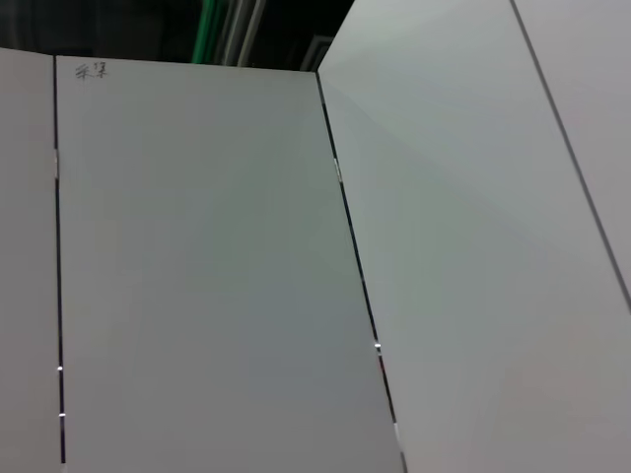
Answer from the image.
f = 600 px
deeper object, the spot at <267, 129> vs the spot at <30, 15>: The spot at <30, 15>
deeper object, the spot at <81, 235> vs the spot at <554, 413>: The spot at <81, 235>
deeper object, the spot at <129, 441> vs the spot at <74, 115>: The spot at <74, 115>
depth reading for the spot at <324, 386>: 755 mm
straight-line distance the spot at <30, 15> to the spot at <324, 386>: 2498 mm
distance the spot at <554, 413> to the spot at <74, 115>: 700 mm
